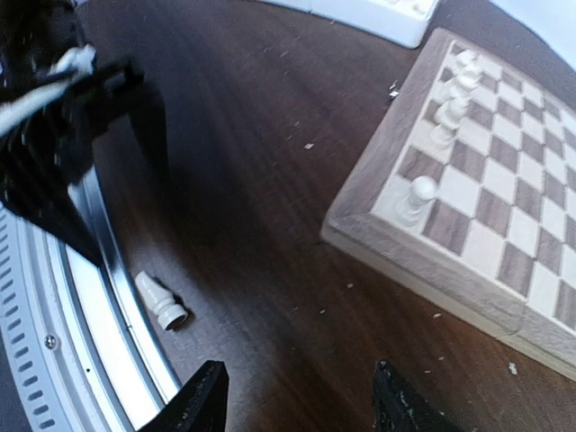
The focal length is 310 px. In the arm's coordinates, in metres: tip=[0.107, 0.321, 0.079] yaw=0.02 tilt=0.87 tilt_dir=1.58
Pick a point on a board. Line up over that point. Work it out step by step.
Board: at (489, 251)
Where the gripper would land: (294, 367)
Gap right in the image ≈ 0.124 m
Gap up in the image ≈ 0.059 m
Image right, in the arm's axes = (cos(yaw), sin(yaw)) = (cos(0.02), sin(0.02)) = (1.000, 0.020)
Image up, in the arm's axes = (-sin(yaw), cos(yaw)) = (-0.020, 1.000)
Move = gap right · image right + gap up · image up = 0.124 · (1.000, 0.020) + 0.059 · (-0.020, 1.000) = (0.123, 0.061) m
Target = tip + move = (0.107, 0.321) + (0.123, 0.061) = (0.230, 0.382) m
Length of the move = √(0.123² + 0.061²) = 0.137 m
Lined up already (within 0.02 m)? 0.137 ≥ 0.02, so no
